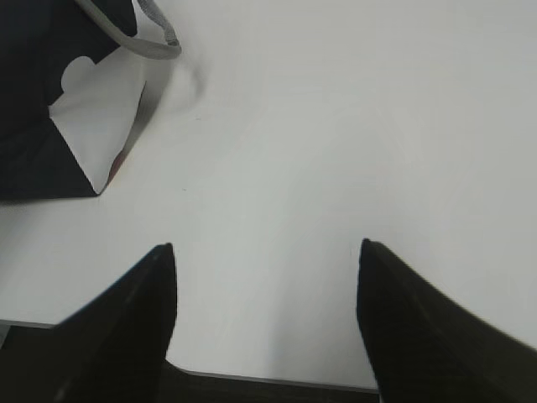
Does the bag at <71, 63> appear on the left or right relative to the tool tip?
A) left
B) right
A) left
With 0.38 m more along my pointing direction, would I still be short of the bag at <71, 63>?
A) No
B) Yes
A) No
